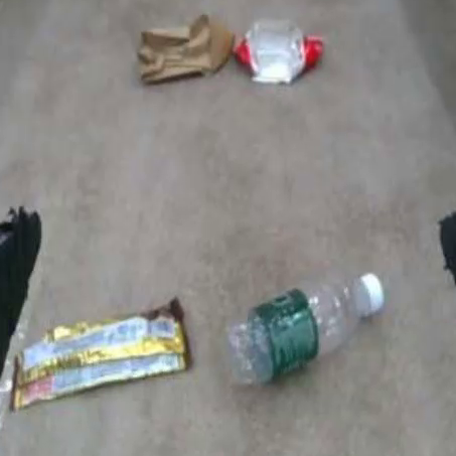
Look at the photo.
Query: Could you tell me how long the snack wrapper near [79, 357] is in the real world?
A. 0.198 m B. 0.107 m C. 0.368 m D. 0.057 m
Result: A
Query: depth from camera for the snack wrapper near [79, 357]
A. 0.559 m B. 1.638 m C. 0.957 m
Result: A
